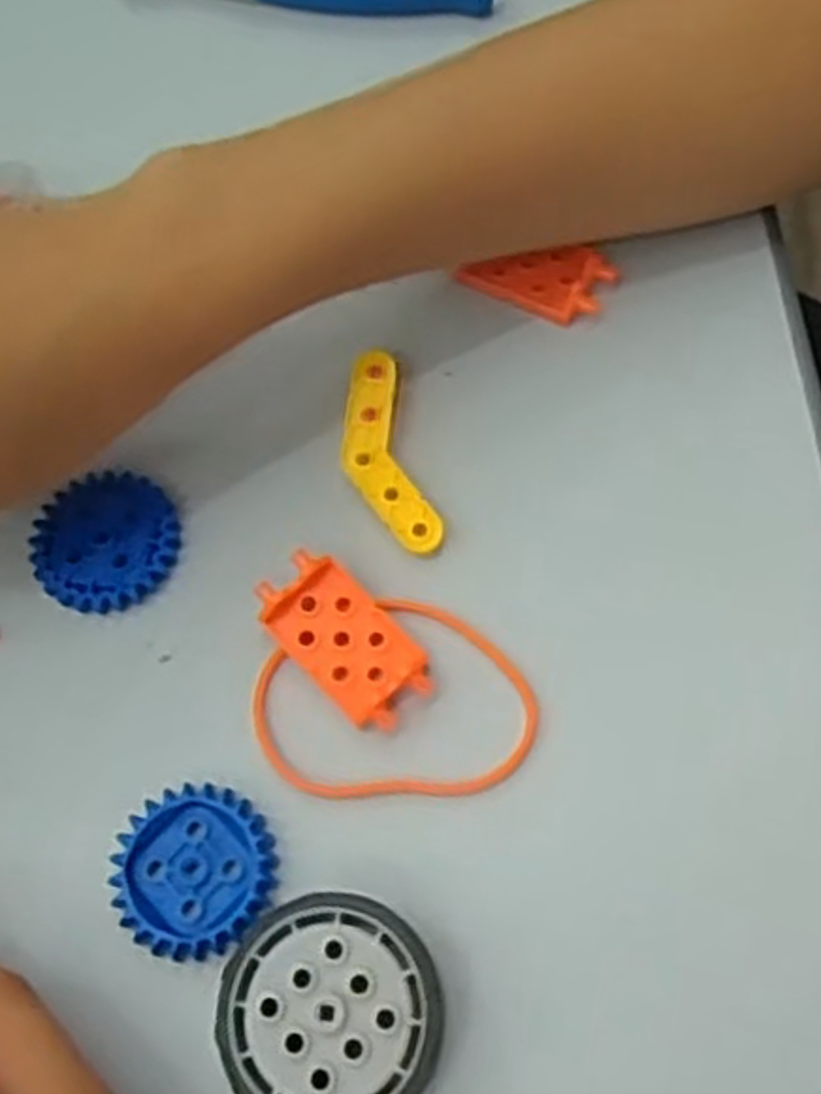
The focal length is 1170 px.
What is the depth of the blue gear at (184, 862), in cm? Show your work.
Opposite edges: (187, 783), (186, 963)
Real size ≈ 4.3 cm
Size in the image = √((187 - 186)² + (963 - 783)²) = 180 px
Distance = focal length × real size / size in the image = 1170 × 4.3 / 180 = 27.9 cm
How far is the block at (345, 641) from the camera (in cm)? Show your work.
Opposite edges: (260, 589), (395, 722)
Real size ≈ 4.9 cm
Size in the image = √((395 - 260)² + (722 - 589)²) = 190 px
Distance = focal length × real size / size in the image = 1170 × 4.9 / 190 = 30.2 cm
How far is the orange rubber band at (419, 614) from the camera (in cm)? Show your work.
Opposite edges: (252, 703), (540, 705)
Real size ≈ 7.4 cm
Size in the image = √((540 - 252)² + (705 - 703)²) = 288 px
Distance = focal length × real size / size in the image = 1170 × 7.4 / 288 = 30.1 cm
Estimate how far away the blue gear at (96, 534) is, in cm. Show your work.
Opposite edges: (28, 543), (182, 543)
Real size ≈ 4.2 cm
Size in the image = 182 - 28 = 154 px
Distance = focal length × real size / size in the image = 1170 × 4.2 / 154 = 31.9 cm
